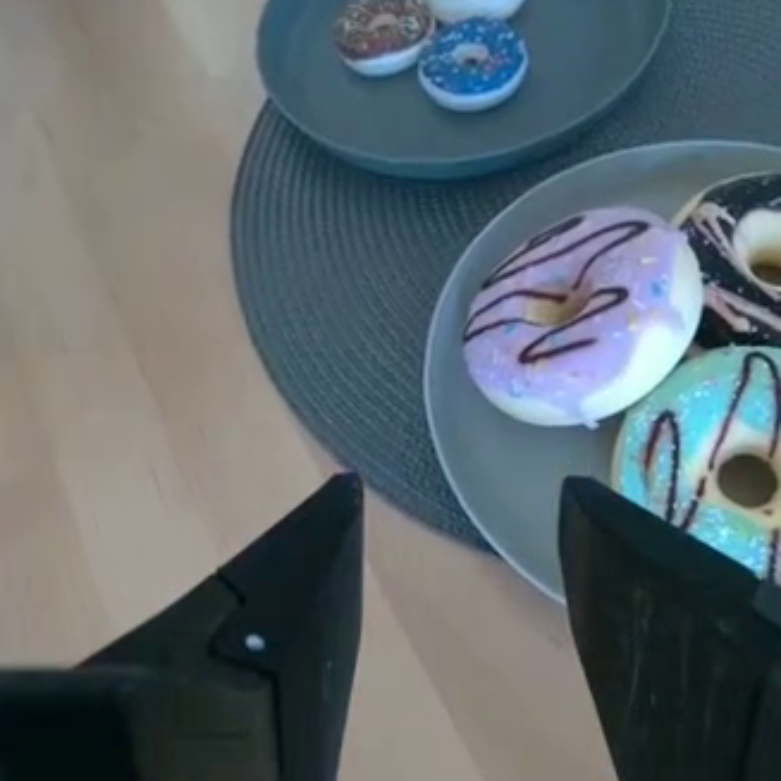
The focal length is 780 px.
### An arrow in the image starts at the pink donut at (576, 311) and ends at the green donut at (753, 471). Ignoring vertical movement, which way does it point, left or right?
right

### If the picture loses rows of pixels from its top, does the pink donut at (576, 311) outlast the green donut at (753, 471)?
no

